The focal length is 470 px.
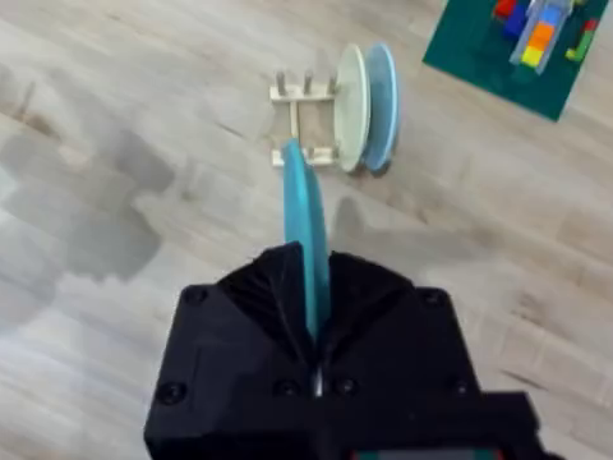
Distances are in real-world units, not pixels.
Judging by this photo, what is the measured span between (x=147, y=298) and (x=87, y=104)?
0.217 meters

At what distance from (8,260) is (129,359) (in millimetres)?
165

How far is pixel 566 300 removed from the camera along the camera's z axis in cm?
49.7

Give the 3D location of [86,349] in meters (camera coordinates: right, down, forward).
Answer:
(-0.230, 0.125, 0.491)

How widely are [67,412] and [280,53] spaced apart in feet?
1.441

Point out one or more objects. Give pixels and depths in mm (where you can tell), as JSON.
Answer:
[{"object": "cream plate", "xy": [351, 107], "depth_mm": 429}, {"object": "turquoise plate", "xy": [304, 230]}, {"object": "rack", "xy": [307, 122], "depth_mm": 499}]

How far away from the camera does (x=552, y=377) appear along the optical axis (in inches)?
19.48

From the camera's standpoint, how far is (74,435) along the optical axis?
0.488 meters

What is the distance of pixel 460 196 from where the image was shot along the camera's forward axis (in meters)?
0.499

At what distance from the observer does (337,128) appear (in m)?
0.487

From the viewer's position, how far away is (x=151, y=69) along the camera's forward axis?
499mm

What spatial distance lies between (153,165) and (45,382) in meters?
0.253

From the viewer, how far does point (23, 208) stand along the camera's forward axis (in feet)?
1.621

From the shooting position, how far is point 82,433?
19.21 inches

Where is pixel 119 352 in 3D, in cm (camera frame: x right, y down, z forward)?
(-19.5, 12.7, 49.1)
